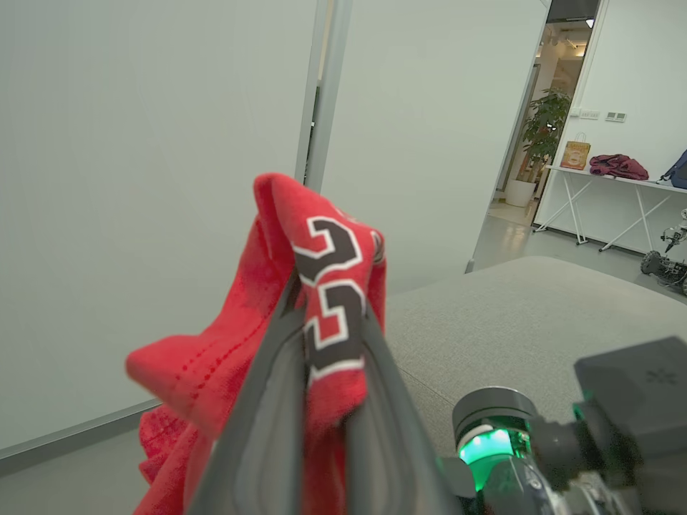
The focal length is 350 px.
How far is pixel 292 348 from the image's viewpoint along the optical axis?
7.3cm

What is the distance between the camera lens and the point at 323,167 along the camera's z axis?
799mm

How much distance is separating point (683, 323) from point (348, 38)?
1.027 metres

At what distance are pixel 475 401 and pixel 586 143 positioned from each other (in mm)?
4342

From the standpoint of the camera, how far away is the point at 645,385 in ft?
0.290

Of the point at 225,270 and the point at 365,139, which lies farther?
the point at 365,139

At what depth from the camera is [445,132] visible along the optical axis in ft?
3.584

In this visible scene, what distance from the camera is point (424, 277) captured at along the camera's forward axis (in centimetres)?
132.1

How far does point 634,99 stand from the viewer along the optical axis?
3.298 m

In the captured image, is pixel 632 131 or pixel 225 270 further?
pixel 632 131

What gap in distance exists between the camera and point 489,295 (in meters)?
0.792

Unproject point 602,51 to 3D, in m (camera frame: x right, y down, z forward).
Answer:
(2.489, -1.987, 3.391)

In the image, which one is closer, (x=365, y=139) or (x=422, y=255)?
(x=365, y=139)

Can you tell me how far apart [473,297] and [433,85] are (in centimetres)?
59.9

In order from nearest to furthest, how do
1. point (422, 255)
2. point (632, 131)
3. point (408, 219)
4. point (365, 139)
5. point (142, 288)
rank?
point (142, 288) < point (365, 139) < point (408, 219) < point (422, 255) < point (632, 131)

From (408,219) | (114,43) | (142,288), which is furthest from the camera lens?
(408,219)

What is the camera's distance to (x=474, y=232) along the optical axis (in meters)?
1.487

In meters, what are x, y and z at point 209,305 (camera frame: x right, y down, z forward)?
(-0.276, 0.098, 0.702)

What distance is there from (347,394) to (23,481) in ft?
2.666

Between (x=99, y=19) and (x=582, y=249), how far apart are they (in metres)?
4.099

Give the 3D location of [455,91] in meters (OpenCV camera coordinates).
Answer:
(0.334, -0.496, 1.053)

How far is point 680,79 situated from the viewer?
304.8 cm

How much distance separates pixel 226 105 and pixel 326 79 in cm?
24.6
